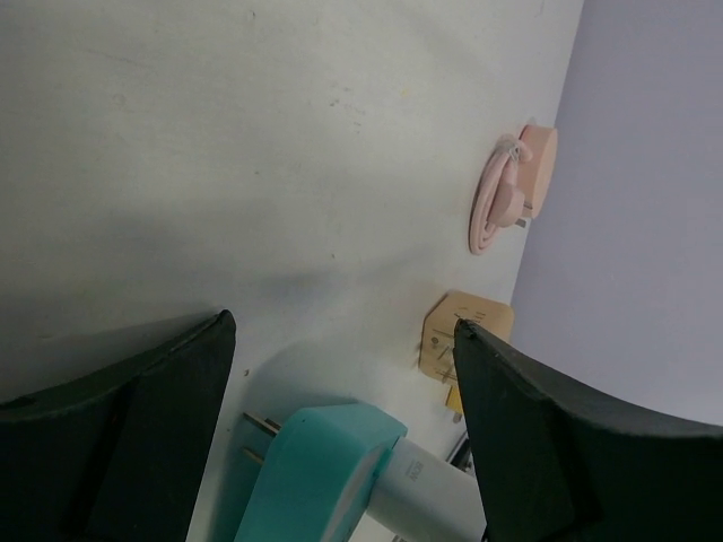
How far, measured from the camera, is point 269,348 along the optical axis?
0.18 metres

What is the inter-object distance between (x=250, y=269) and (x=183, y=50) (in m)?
0.07

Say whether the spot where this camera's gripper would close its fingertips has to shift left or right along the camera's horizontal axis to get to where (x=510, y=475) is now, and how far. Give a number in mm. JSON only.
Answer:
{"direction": "right", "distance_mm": 39}

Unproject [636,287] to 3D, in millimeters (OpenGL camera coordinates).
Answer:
(432, -21, -685)

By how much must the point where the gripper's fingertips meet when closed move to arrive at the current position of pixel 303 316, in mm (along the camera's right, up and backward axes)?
(-19, -1, -43)

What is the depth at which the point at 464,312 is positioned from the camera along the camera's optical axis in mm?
343

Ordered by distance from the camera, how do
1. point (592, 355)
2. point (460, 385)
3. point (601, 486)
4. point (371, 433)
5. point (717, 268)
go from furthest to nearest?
1. point (592, 355)
2. point (717, 268)
3. point (371, 433)
4. point (460, 385)
5. point (601, 486)

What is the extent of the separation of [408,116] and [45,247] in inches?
7.11

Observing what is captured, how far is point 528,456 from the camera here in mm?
86

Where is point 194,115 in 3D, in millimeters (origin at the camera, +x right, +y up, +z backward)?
(-45, 43, -119)

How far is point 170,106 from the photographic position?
112 mm

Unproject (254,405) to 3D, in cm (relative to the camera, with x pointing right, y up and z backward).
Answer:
(-4.3, -5.4, -17.9)

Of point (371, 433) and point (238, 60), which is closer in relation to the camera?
point (238, 60)

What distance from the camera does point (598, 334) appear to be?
72.5 centimetres

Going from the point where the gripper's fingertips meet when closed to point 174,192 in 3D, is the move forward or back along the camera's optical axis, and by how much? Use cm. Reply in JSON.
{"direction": "back", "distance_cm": 2.9}

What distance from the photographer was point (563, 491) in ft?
0.23

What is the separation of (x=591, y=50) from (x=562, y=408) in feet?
2.48

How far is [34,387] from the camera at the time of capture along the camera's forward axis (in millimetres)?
101

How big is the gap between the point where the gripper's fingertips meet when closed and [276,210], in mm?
48

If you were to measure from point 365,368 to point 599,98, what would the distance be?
0.63 m

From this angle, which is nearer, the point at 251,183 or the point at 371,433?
the point at 251,183

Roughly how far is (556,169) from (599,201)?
0.08m

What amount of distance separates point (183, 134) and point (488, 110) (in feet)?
0.94

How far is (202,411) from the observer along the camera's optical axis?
12.2 centimetres

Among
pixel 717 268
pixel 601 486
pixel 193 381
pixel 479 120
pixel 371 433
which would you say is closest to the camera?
pixel 601 486

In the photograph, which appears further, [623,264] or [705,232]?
[623,264]

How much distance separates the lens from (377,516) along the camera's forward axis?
24.1 centimetres
